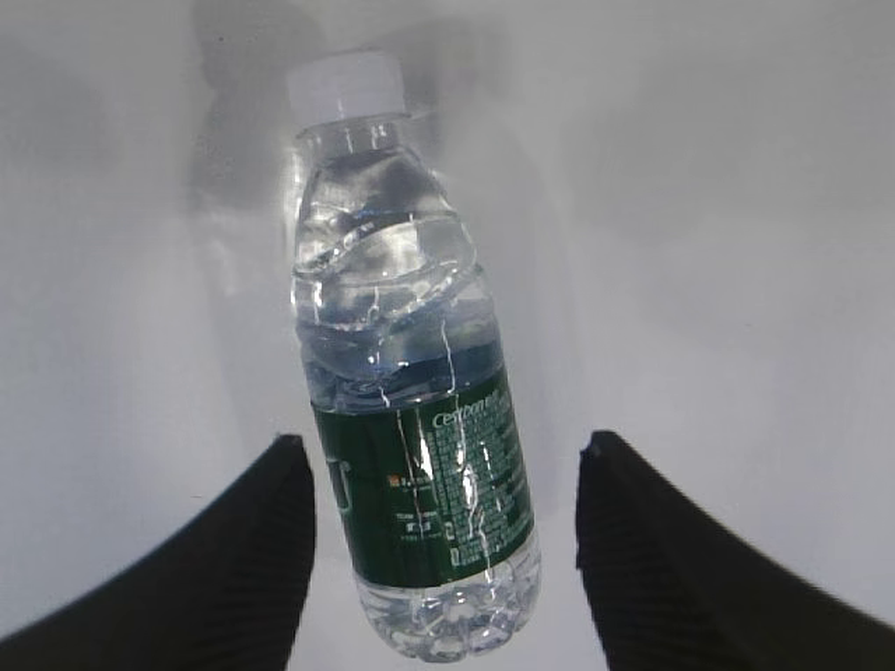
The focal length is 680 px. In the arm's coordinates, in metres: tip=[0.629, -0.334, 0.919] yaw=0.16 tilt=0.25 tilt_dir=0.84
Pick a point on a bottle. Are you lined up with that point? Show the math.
Bottle: at (413, 434)
Going straight down, the gripper lands at: (390, 339)
Error right in the picture ~ 0.005 m
Error up in the picture ~ -0.026 m
Picture right, in the arm's axes = (cos(yaw), sin(yaw)) = (cos(0.16), sin(0.16)) = (0.987, 0.159)
Picture up, in the arm's axes = (-sin(yaw), cos(yaw)) = (-0.159, 0.987)
Move = error right * picture right + error up * picture up = 0.005 * (0.987, 0.159) + (-0.026) * (-0.159, 0.987) = (0.009, -0.025) m
Target = tip + move = (0.629, -0.334) + (0.009, -0.025) = (0.638, -0.359) m
Distance to move = sqrt(0.009**2 + (-0.025)**2) = 0.027 m
Lined up (within 0.02 m)? 0.027 >= 0.02, so no
